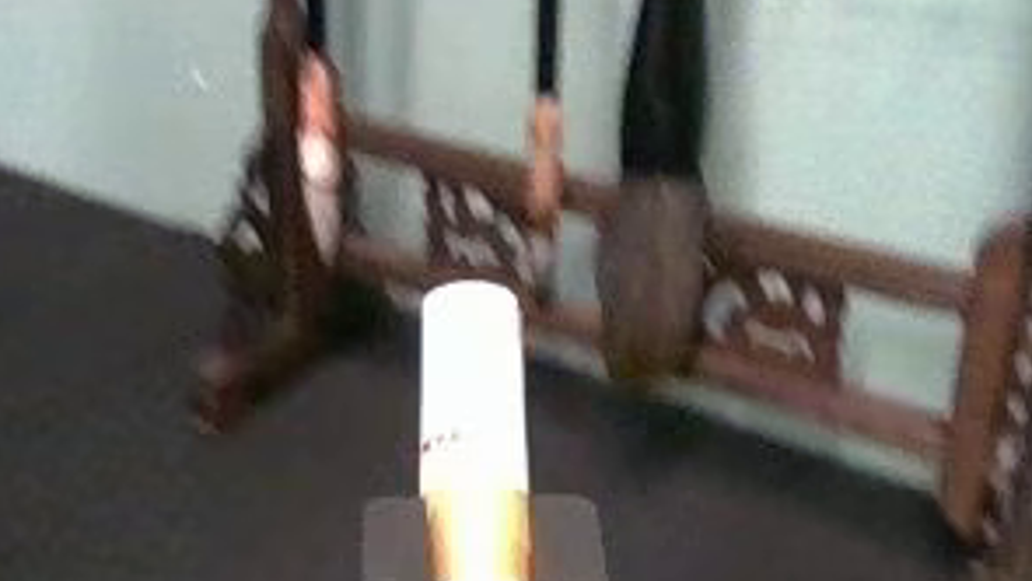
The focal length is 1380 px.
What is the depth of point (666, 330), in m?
0.389
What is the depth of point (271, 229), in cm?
48.3
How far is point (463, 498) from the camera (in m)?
0.158
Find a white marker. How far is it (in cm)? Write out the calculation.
Pixel: (474, 474)
Opposite edges: (433, 549), (531, 547)
Span in pixels = sqrt((531 - 433)**2 + (549 - 547)**2) = 98 px
Physical span ~ 1.1 cm
Depth = focal length * physical span / span in pixels = 1380 * 1.1 / 98 = 15.5 cm
